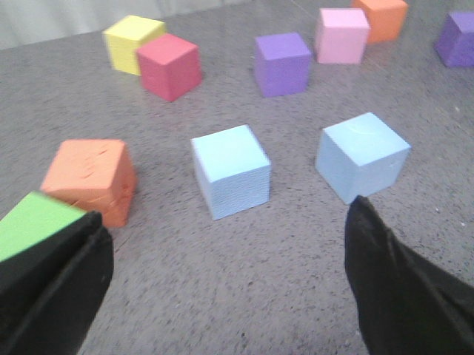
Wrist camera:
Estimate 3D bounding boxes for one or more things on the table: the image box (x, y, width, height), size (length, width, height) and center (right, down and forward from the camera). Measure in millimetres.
1. light blue cube: [191, 125, 80, 95]; [64, 60, 59]; [-7, -3, 366] mm

